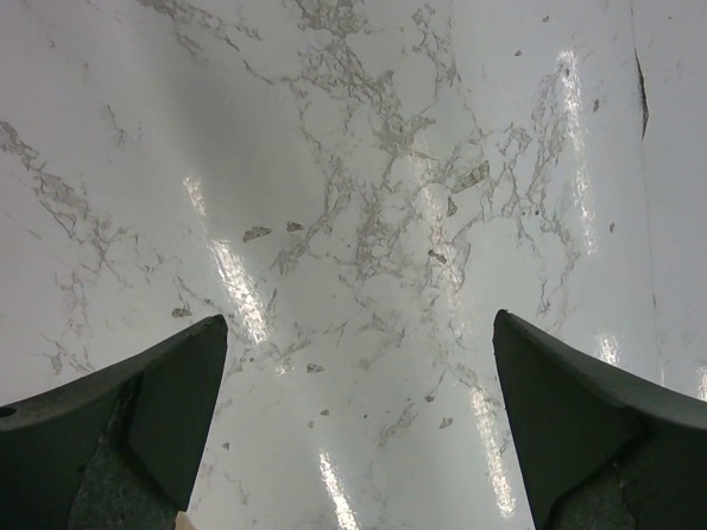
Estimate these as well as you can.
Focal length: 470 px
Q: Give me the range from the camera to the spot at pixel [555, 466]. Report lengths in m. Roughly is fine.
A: 0.10 meters
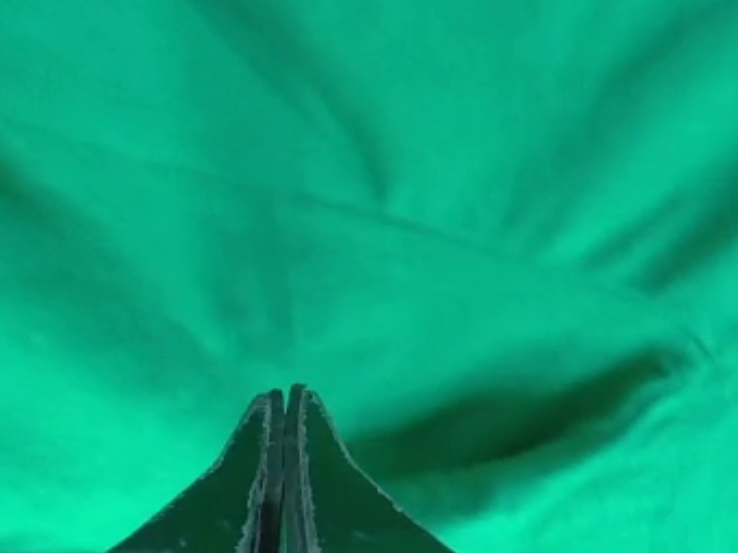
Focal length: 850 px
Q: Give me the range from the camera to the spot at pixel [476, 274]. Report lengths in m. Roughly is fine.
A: 0.17 meters
